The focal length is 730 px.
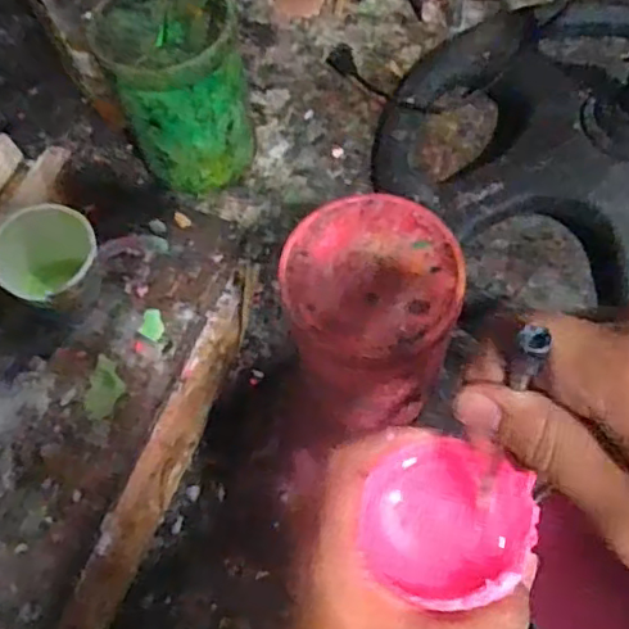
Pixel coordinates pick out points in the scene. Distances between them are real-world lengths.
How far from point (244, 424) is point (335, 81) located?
0.433m

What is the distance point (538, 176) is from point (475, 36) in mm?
237

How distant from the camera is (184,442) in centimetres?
66.6

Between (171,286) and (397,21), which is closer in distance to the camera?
(171,286)

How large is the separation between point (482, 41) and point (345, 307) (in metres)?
0.477

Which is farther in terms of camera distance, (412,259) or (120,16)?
(120,16)

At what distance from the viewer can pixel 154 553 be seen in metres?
0.630

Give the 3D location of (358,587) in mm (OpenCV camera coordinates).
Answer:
(19, 113, 307)

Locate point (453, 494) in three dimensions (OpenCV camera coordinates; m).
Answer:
(0.065, 0.083, 0.340)

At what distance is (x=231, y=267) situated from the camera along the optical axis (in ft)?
2.422

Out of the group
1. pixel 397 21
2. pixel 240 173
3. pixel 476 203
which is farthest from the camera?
pixel 397 21

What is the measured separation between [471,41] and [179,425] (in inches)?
21.48

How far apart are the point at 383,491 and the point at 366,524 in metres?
0.017

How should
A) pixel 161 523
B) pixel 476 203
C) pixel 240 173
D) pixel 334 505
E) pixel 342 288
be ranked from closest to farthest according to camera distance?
1. pixel 334 505
2. pixel 342 288
3. pixel 161 523
4. pixel 476 203
5. pixel 240 173

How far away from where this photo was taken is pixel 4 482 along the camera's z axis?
25.55 inches

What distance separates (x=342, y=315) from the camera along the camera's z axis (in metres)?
0.520

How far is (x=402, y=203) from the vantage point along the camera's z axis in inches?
21.66

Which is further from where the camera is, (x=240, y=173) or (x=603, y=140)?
(x=240, y=173)

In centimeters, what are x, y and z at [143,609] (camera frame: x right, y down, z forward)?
(-14.0, 24.2, 61.4)

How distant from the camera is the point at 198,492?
2.137 ft

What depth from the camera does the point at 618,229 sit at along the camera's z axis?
2.188 feet

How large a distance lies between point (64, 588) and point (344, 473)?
39.0 cm

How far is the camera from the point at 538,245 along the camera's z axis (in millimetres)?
743
